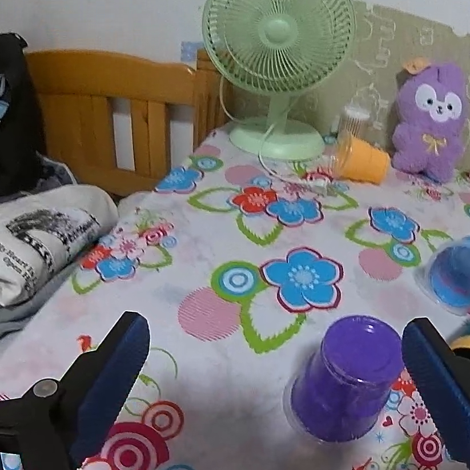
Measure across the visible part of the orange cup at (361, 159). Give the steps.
Real span: about 6.3 cm
Edges: (352, 180), (369, 143)
Apparent span = sqrt((369 - 352)^2 + (180 - 143)^2) = 41 px
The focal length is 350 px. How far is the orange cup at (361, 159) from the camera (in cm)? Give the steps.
Depth = focal length * real span / apparent span = 350 * 6.3 / 41 = 53.8 cm
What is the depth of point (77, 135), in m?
0.792
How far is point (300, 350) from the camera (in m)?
0.278
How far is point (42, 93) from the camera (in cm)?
73.5
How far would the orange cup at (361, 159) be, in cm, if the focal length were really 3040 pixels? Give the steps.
Depth = focal length * real span / apparent span = 3040 * 6.3 / 41 = 467.1 cm
